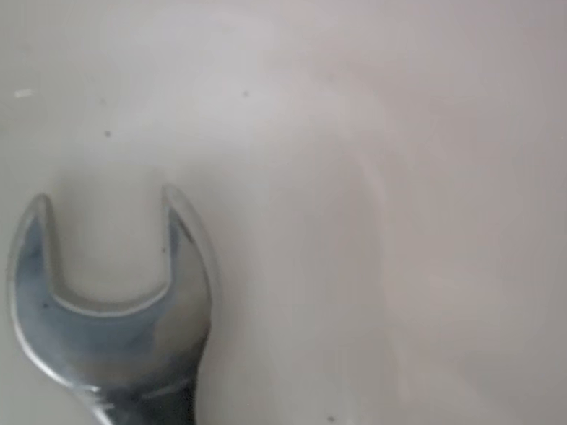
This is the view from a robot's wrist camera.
The box at (505, 165) appears at a camera distance of 0.084 m.
Point (530, 61) appears at a camera distance of 0.083 m.
The straight-line distance between the largest open-end wrench at (122, 329) and the box at (505, 165) is 0.067 m.
The distance from point (211, 35) to point (511, 133) is 0.049 m.
From where the picture was taken, the largest open-end wrench at (122, 329) is about 0.077 m away.
Measured from the camera, point (48, 361) is 0.078 m away.
Measured from the camera, point (386, 215) is 0.083 m away.
